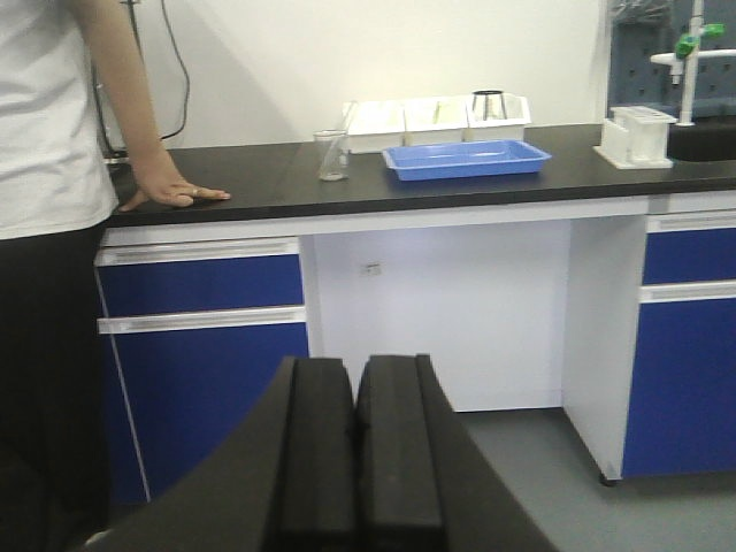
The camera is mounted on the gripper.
What depth does the camera see pixel [503, 434] at? 1.54 meters
Note to self: check how much farther pixel [702, 436] is from the camera than pixel [94, 346]. 0.24 meters
What's the depth to pixel [205, 306]? 1.11 meters
Estimate the distance that separates pixel [94, 346] and pixel [702, 436]. 1.24 meters
Which is farther from the spot the photo was taken from, pixel [611, 340] or pixel [197, 147]? Pixel [197, 147]
